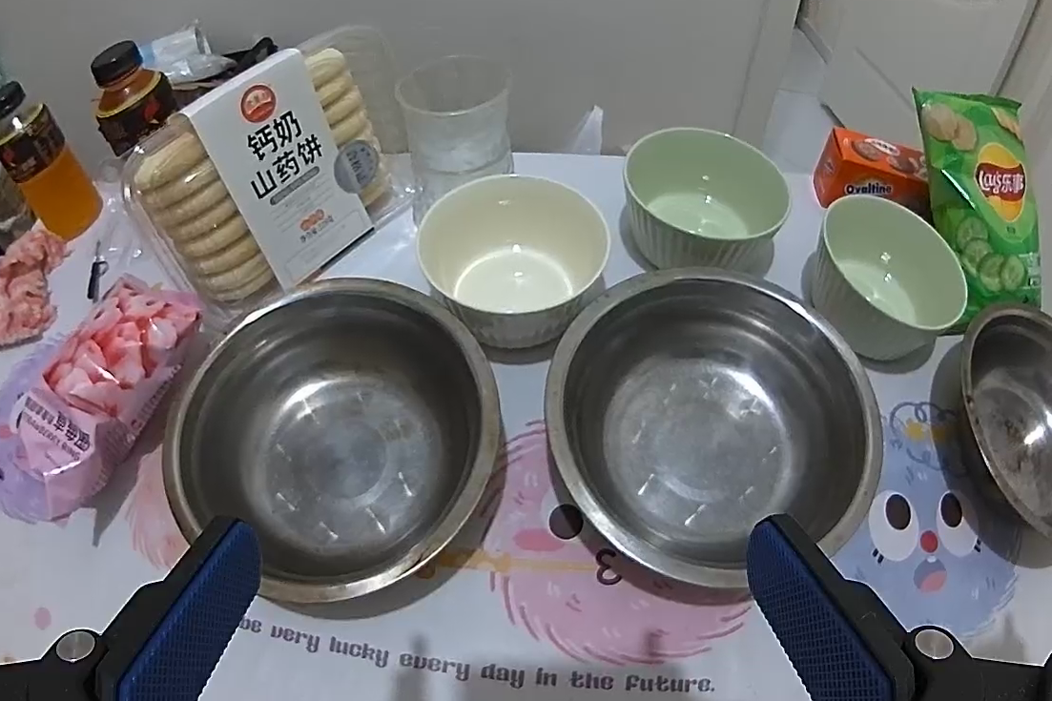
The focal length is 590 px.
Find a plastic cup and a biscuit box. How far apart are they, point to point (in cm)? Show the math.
Plastic cup: pixel (453, 118), depth ≈ 32.8 cm
Biscuit box: pixel (272, 175), depth ≈ 34.8 cm
Difference in the image plane ≈ 12.3 cm
Depth difference = 34.8 − 32.8 = 2.0 cm
Distance = √(difference in the image plane² + depth difference²) = √(12.3² + 2.0²) = 12.5 cm
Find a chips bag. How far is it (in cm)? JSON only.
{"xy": [979, 197], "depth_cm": 31.9}
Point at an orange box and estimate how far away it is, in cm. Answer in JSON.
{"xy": [869, 167], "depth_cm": 38.6}
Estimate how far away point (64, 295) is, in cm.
41.7
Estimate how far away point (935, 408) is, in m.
0.330
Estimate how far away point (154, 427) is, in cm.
34.5
